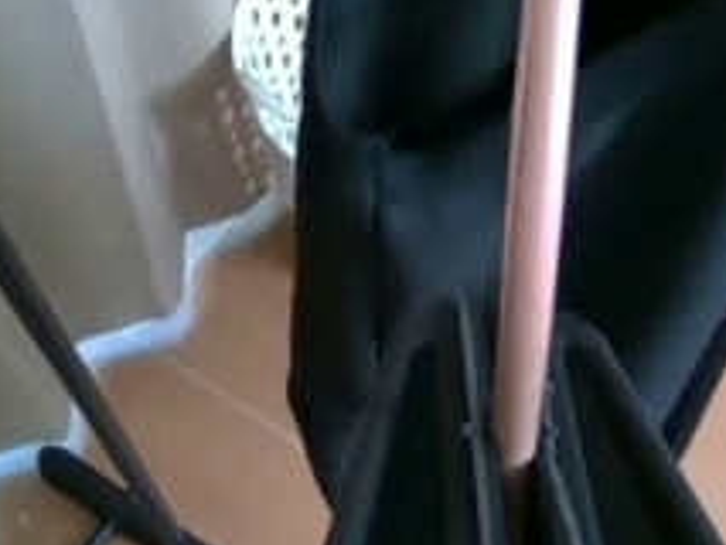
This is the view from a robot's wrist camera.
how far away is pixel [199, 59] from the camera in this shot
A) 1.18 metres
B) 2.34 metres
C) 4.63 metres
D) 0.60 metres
A)
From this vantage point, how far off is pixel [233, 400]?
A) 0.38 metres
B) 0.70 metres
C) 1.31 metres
C)
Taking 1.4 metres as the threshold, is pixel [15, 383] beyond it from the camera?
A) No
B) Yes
A)
